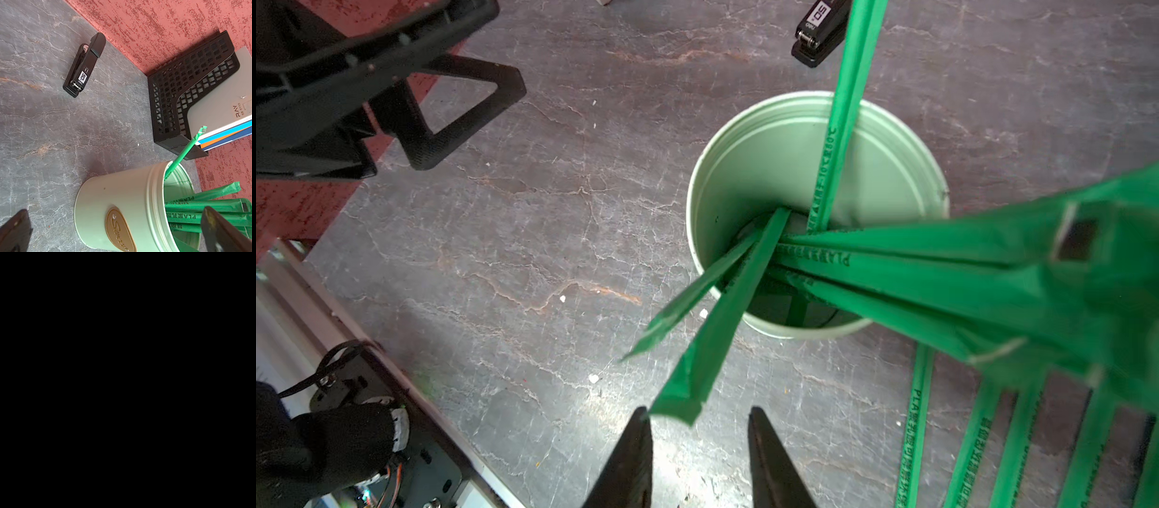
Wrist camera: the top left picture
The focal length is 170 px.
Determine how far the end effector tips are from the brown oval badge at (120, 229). 139 mm
